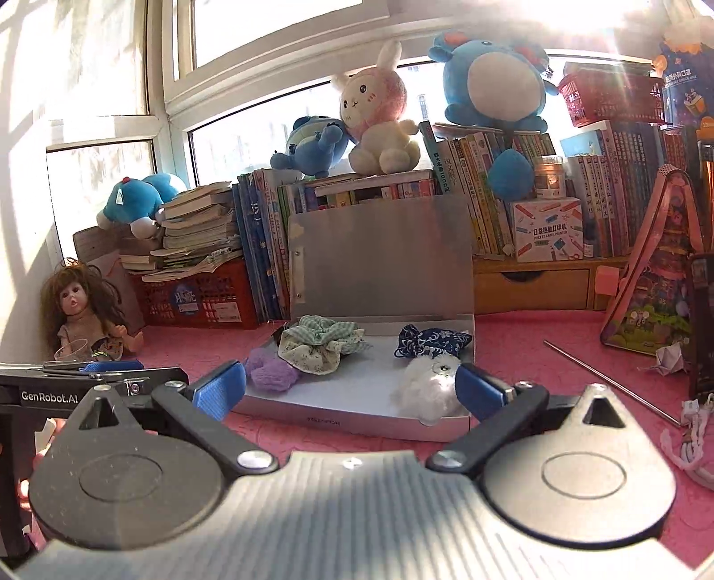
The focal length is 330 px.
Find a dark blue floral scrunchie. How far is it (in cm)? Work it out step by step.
Pixel: (431, 341)
Edge pixels: (397, 340), (468, 344)
Size in the image = √((468 − 397)² + (344 − 340)²) = 71 px
Real size ≈ 9.4 cm
Depth = focal length × real size / size in the image = 330 × 9.4 / 71 = 43.7 cm
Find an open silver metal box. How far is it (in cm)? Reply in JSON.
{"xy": [339, 417], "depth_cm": 31.1}
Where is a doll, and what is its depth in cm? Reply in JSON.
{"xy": [83, 308], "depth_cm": 50.8}
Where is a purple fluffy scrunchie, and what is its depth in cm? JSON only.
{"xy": [270, 375], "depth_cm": 39.5}
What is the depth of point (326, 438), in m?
0.32
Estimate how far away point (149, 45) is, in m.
0.69
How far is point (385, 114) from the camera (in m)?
0.55
